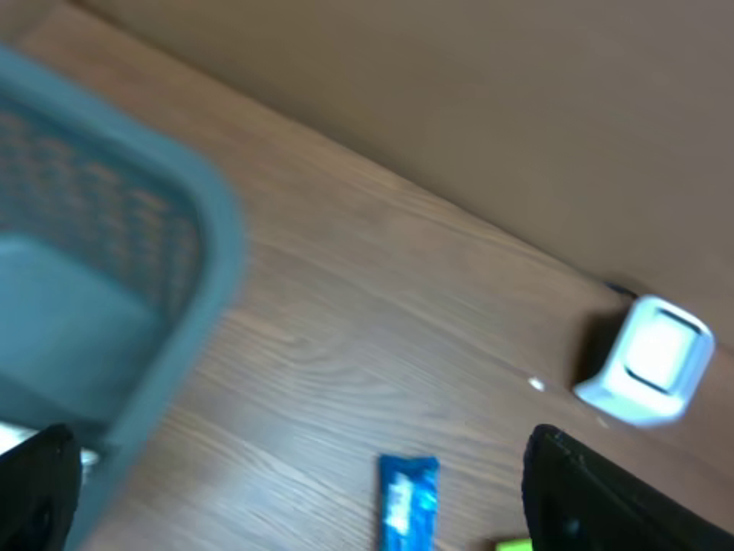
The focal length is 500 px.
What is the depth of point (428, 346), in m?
0.575
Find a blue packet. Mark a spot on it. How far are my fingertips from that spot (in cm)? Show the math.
Where the fingertips would meet: pixel (290, 453), depth ≈ 9.5 cm
Blue packet: pixel (407, 475), depth ≈ 49.9 cm
Forward = object depth - fingertip depth = 49.9 - 9.5 = 40.4 cm
Right of the fingertips ≈ 11.4 cm
Down from the fingertips ≈ 16.6 cm
Straight-line distance = sqrt(forward^2 + right^2 + down^2) = sqrt(40.4^2 + 11.4^2 + 16.6^2) = 45.1 cm
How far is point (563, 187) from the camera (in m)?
0.554
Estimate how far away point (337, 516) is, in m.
0.497
